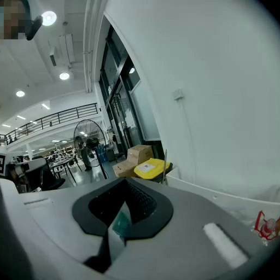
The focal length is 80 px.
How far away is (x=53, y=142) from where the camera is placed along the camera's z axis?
361.8 centimetres

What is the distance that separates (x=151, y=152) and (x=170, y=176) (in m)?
0.734

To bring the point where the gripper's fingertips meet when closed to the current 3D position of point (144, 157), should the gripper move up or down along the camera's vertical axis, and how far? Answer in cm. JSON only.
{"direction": "down", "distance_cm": 24.6}

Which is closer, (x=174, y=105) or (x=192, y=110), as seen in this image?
(x=192, y=110)

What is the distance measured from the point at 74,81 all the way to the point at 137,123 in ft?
18.093

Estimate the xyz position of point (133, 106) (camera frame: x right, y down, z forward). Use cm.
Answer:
(-13.7, -78.9, 188.4)

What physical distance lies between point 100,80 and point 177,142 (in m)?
5.131

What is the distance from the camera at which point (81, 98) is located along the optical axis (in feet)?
13.652

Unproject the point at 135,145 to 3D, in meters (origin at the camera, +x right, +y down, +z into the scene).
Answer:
(-0.123, 0.160, 2.534)

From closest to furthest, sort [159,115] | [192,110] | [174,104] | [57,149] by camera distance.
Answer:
1. [192,110]
2. [174,104]
3. [159,115]
4. [57,149]

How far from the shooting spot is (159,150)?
6.572 feet

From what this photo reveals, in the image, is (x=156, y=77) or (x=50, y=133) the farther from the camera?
(x=50, y=133)

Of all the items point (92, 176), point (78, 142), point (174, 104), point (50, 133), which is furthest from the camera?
point (50, 133)

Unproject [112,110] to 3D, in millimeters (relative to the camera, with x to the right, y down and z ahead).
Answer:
(-1132, -1256, 3197)

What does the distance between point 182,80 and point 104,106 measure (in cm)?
432.6

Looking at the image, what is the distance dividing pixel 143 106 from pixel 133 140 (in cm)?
116.7

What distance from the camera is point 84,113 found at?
14.132 ft

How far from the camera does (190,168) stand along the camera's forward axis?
79.8 cm

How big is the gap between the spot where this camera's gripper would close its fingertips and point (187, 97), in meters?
0.770

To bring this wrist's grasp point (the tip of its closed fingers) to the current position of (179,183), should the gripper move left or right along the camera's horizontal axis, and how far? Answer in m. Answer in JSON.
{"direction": "right", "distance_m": 0.392}

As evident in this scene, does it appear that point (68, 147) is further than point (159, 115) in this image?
Yes

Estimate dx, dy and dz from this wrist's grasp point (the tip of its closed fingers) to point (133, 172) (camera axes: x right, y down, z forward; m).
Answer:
(-0.078, 0.483, 1.196)

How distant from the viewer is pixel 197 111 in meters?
0.591

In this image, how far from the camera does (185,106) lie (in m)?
0.656

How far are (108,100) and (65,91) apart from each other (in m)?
3.616

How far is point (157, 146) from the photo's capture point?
6.592ft

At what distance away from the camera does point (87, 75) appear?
3126mm
